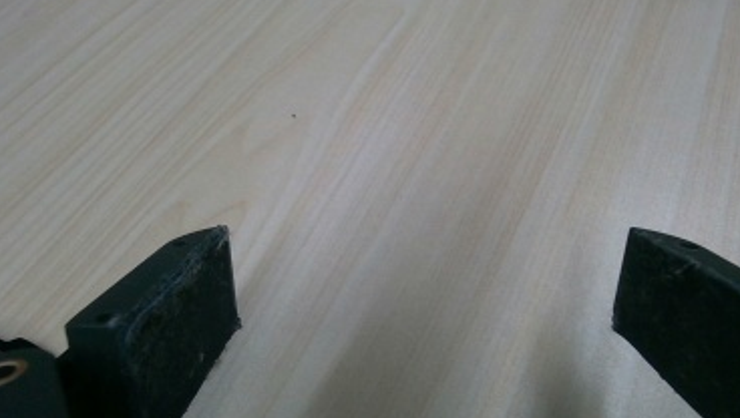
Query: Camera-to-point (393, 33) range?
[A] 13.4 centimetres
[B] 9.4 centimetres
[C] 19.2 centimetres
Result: C
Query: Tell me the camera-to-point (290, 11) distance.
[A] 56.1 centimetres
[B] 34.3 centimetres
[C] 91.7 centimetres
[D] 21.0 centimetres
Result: D
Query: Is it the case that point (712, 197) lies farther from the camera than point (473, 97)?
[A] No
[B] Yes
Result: A
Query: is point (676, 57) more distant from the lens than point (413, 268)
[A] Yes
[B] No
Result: A
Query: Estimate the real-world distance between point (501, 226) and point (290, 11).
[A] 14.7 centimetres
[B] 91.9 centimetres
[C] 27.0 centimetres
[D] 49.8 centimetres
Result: A
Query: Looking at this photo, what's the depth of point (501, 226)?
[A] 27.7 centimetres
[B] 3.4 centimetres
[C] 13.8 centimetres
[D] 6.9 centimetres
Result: C
